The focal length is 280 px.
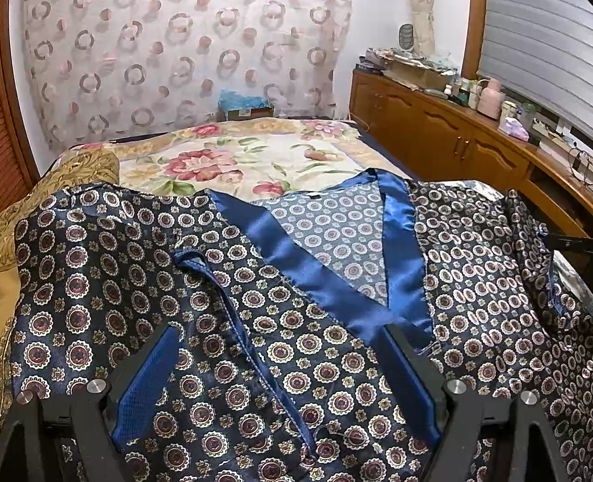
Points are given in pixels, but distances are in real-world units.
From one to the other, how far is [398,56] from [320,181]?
4.087 ft

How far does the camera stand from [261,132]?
120.4 centimetres

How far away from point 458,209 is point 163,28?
192.1cm

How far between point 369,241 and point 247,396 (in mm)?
181

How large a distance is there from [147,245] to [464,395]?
0.21m

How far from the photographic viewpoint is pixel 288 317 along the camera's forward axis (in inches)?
7.73

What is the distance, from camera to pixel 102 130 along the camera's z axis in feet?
4.92

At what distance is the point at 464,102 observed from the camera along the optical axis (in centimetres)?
139.9

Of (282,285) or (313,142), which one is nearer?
(282,285)

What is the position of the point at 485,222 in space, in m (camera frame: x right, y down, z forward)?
(0.244, -0.027, 0.305)

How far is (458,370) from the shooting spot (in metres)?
0.17

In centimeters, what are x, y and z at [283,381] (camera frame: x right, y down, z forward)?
(-0.7, 8.7, 16.1)

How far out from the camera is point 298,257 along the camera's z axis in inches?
9.54

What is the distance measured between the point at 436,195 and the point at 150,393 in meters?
0.36

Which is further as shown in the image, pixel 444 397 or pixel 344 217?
pixel 344 217

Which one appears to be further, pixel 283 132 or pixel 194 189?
pixel 283 132

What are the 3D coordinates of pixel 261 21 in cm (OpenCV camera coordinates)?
(-20.0, -148.7, 147.9)

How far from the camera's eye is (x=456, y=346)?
0.18 m

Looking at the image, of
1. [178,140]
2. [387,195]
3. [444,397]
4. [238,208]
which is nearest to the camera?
[444,397]

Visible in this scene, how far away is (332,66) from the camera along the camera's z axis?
1.83 m

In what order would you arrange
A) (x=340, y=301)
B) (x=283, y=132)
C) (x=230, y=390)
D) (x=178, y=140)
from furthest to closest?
(x=283, y=132)
(x=178, y=140)
(x=340, y=301)
(x=230, y=390)

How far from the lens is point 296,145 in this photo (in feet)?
3.73

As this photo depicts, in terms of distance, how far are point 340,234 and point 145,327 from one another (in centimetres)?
19.1
